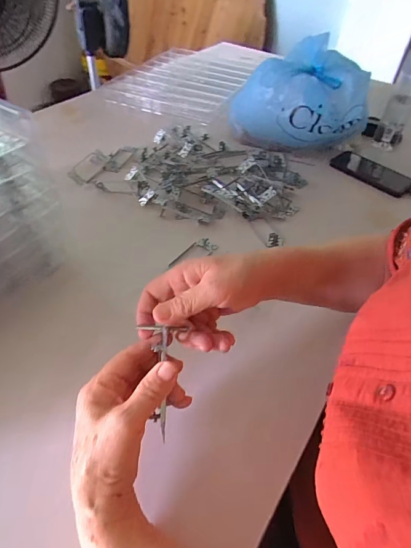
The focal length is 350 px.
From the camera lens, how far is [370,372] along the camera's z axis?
29.2 cm

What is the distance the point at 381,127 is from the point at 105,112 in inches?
26.90

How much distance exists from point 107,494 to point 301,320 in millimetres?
309

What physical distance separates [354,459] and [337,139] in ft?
2.45

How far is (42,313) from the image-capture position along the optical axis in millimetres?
486

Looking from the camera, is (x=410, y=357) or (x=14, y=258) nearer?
(x=410, y=357)

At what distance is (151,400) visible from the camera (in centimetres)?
29.3

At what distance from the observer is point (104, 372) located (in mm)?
314

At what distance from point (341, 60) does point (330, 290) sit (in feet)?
1.96

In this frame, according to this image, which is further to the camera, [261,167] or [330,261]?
[261,167]

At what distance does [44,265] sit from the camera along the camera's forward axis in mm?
469

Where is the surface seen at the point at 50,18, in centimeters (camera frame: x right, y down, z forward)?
(-40.9, -67.5, 92.0)

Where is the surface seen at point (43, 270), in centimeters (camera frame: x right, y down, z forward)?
(-21.8, -0.5, 46.9)

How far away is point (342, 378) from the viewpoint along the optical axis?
0.31 meters

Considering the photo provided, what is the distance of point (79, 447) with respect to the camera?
0.29 meters

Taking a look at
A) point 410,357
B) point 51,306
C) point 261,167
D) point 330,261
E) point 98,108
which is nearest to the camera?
point 410,357

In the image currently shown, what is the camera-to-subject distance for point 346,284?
0.42 meters

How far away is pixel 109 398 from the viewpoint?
0.30 meters

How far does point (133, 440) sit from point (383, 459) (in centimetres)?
18.1

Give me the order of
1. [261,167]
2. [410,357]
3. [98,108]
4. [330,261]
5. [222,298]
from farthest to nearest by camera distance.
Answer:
[98,108] → [261,167] → [330,261] → [222,298] → [410,357]

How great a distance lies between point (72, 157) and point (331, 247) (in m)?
0.59

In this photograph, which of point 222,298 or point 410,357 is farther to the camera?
point 222,298

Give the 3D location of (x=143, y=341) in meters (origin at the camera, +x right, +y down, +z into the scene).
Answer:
(-0.060, 0.066, 0.340)
